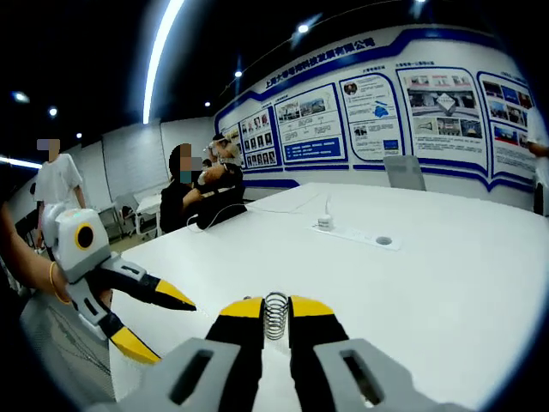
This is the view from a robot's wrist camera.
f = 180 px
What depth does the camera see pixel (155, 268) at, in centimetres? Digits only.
40.1
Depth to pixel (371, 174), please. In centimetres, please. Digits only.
195.2
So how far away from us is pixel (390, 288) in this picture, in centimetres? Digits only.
23.5
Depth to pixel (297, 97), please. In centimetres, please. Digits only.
229.1
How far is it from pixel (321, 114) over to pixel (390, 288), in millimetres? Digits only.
2423
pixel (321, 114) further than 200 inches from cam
no
